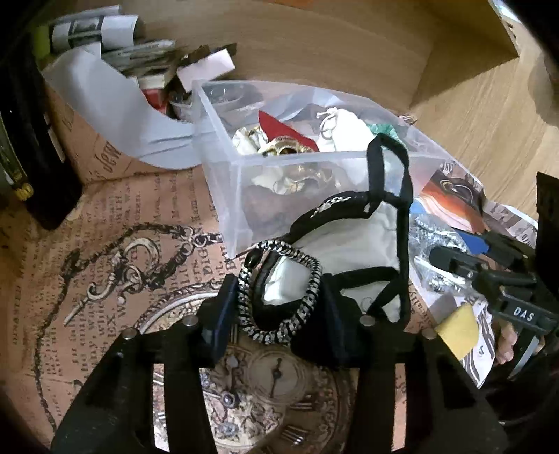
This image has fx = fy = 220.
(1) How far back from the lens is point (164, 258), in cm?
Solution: 13.3 centimeters
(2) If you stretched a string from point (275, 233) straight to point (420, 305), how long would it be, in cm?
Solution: 13.2 centimeters
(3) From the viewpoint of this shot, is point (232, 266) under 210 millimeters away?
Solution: yes
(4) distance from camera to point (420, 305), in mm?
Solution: 138 millimeters
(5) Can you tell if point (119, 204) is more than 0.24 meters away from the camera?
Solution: no
